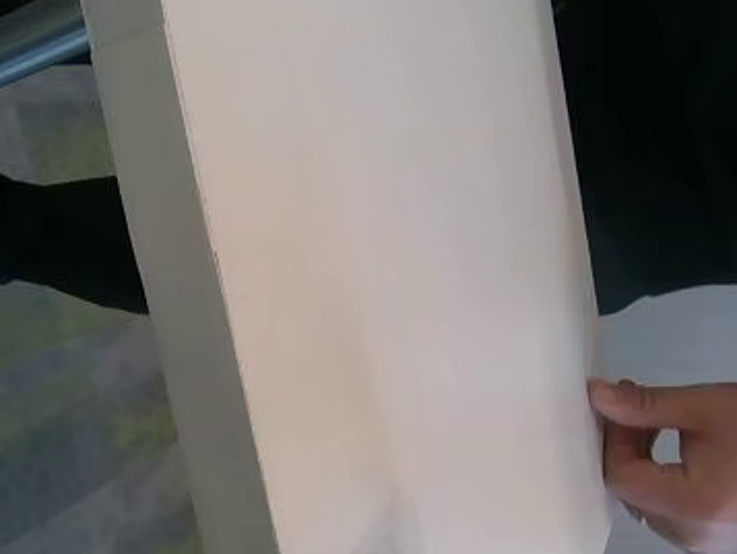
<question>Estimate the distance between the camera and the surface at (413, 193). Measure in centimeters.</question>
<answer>Looks like 22.7 cm.</answer>
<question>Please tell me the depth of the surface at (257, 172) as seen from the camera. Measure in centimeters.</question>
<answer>About 15.0 cm from the camera.</answer>
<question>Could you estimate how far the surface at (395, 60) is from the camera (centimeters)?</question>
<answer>I'd estimate 22.7 cm.</answer>
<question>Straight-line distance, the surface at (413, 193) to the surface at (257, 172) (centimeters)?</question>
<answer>Best guess: 8.3 cm.</answer>
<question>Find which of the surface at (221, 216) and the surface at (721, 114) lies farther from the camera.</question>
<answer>The surface at (721, 114).</answer>
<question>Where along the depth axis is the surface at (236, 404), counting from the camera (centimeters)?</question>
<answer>Approximately 13.6 cm.</answer>
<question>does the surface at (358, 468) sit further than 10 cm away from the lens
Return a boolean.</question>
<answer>true</answer>
